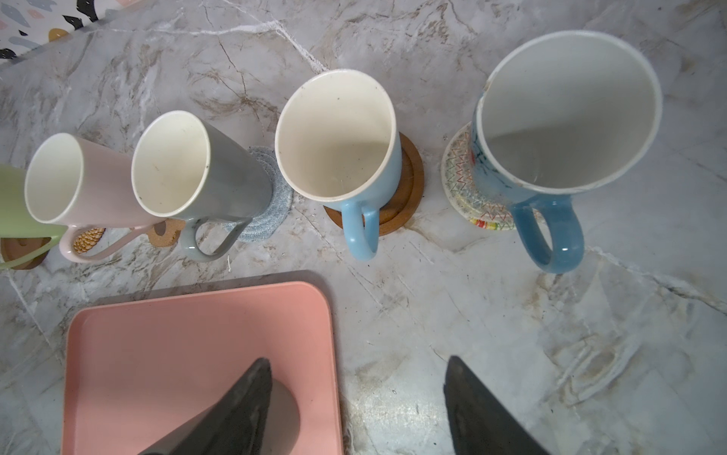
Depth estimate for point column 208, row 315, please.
about 11.8 inches
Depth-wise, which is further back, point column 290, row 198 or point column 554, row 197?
point column 290, row 198
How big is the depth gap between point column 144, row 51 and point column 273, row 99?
about 2.9 inches
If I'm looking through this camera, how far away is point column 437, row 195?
about 9.8 inches
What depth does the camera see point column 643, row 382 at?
about 7.6 inches
